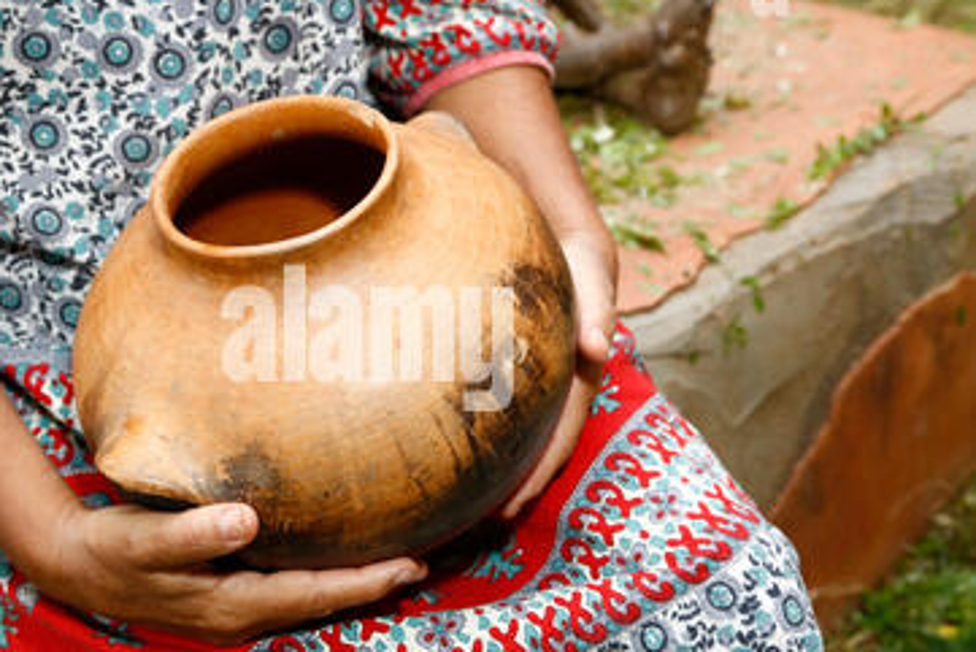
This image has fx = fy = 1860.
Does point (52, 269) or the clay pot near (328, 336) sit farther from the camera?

Point (52, 269).

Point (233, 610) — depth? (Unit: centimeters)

93.7 cm.

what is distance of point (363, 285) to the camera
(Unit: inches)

34.2 in.

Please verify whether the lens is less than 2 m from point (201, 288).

Yes.

